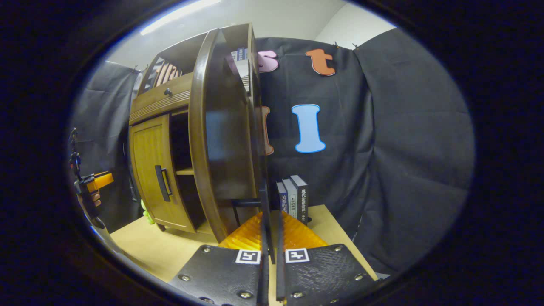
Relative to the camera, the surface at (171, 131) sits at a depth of 34.4 cm.
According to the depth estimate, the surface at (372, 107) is 56.2 cm from the camera.
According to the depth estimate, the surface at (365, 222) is 59.0 cm from the camera.
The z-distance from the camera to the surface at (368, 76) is 51.3 cm.
